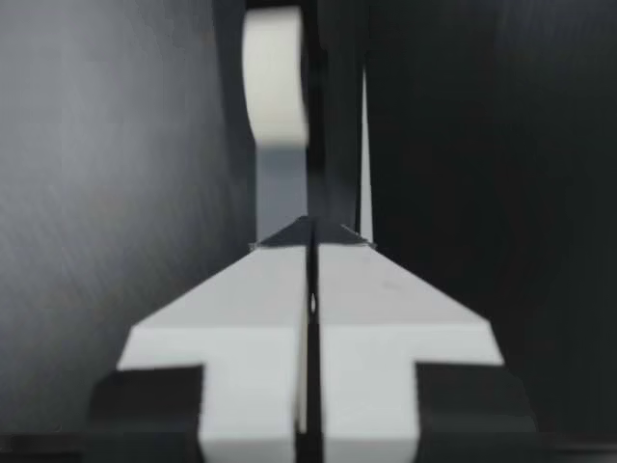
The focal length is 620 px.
From where this photo was taken, how far away is the spot at (496, 195)?
Options: 0.171 m | 0.269 m

0.269 m

Where along the depth axis is the spot at (523, 119), counting from the camera?
Options: 0.266 m | 0.127 m

0.266 m

Please tell me the depth of the spot at (179, 79) as seen from the camera.
Options: 0.183 m | 0.121 m | 0.417 m | 0.276 m

0.276 m

What distance separates the spot at (44, 33) from the camera?
Options: 0.466 m | 0.169 m | 0.102 m | 0.280 m

0.280 m

I want to know how far the spot at (84, 394) is from the camera.
Options: 0.820 m | 0.295 m | 0.177 m | 0.492 m

0.295 m

The spot at (574, 427) is less than 0.1 m from camera, true?
Options: No | Yes

No

how far apart the spot at (523, 119) and the spot at (496, 195)
Options: 0.035 m | 0.018 m | 0.009 m

0.035 m

How far does the spot at (556, 245) lie from the point of view of this shot?
Options: 0.490 m | 0.148 m | 0.081 m | 0.269 m

0.269 m

